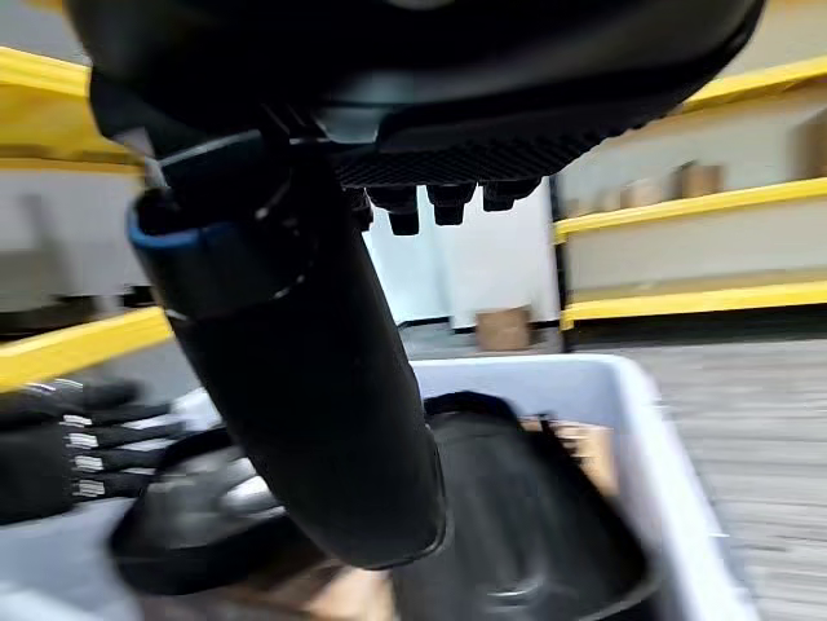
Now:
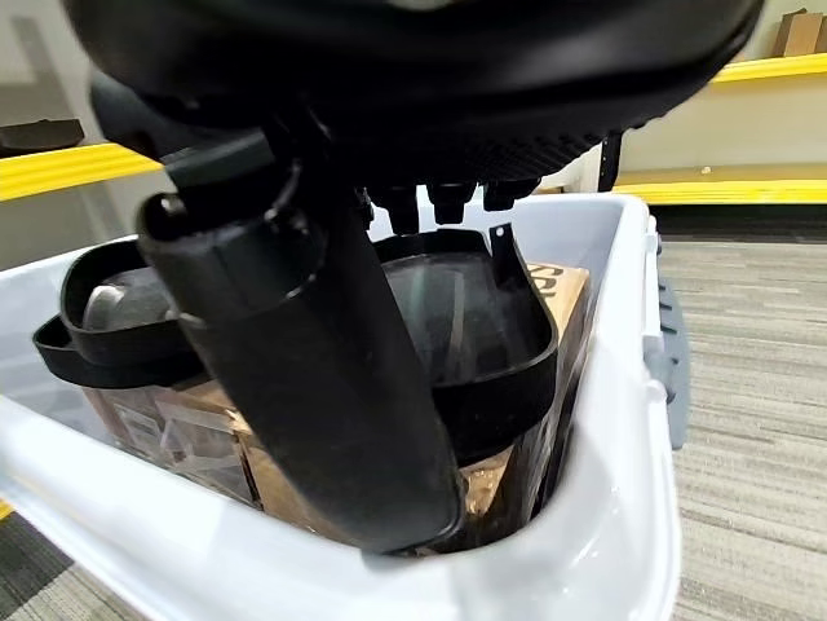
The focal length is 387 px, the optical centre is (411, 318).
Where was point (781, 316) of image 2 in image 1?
[752, 416]
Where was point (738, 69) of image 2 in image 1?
[656, 207]
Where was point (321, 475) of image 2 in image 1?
on the gripper
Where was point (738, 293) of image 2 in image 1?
[707, 395]
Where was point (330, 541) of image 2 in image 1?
out of view
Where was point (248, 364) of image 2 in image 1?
on the gripper
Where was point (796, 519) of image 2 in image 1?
out of view
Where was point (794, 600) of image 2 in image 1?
out of view
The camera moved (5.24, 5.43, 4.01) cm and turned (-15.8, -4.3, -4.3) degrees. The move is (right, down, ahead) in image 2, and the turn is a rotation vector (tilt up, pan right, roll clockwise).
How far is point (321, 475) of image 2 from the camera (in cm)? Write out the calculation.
Same point in image 1: it moves with the camera, so can't triangulate
Depth by eye ≈ 7.2 cm
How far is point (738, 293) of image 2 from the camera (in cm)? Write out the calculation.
Same point in image 1: (707, 395)
Lens distortion: small
Without the rotation = (707, 395) rotated by (15.8, 4.3, 4.3) degrees = (745, 313)
Shift in y = 313 - 293 = 20 px
Pixels from centre = 313 - 318 = -5 px
Depth = (focal length * move down - pixels from centre * move ahead) / shift = (387 * 5.43 - (-5) * 4.01) / 20 = (2101.41 - (-20.05)) / 20 = 2121.46 / 20 = 106.1 cm
